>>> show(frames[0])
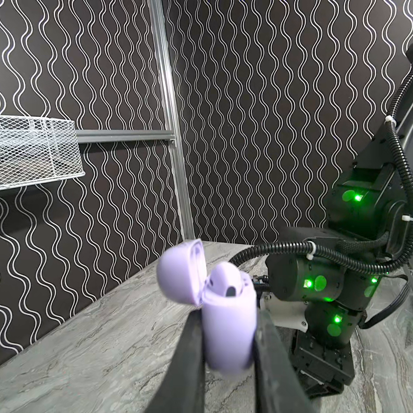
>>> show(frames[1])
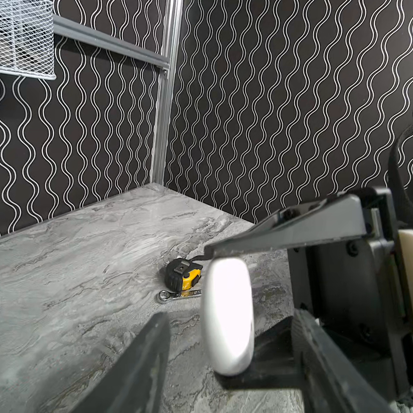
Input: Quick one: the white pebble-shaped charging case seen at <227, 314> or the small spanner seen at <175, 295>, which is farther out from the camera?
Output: small spanner
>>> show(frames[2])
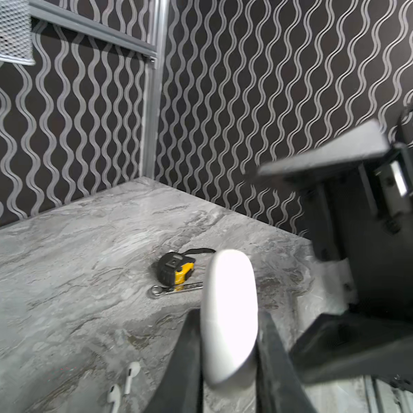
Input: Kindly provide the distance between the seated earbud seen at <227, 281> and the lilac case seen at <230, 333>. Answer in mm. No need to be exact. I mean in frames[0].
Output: 16
